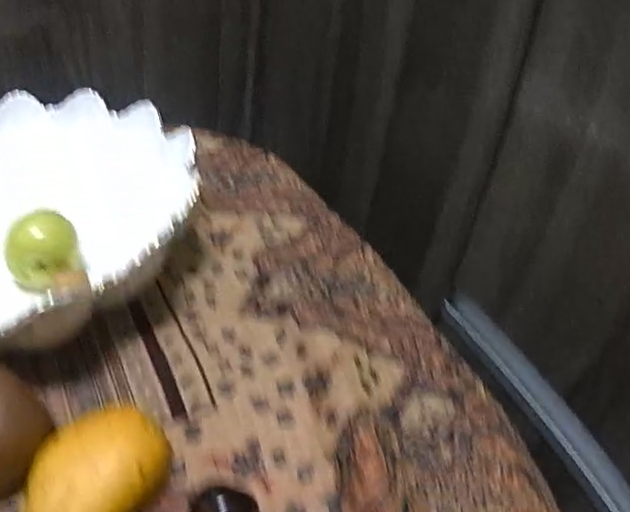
Q1. Not the pixel distance, the real one: how far is point column 197, row 420 from point column 168, row 385? Answer in a sentence.
A1. Taking depth into account, point column 197, row 420 and point column 168, row 385 are 2.8 cm apart.

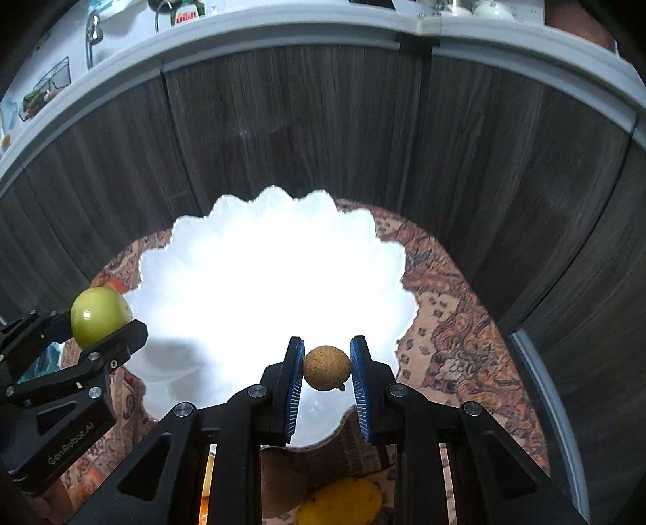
Q2. Not the pixel distance, the real one: how far is point column 314, row 202 from point column 501, row 373? Answer in a sentence.
A2. Taking depth into account, point column 314, row 202 and point column 501, row 373 are 28.7 cm apart.

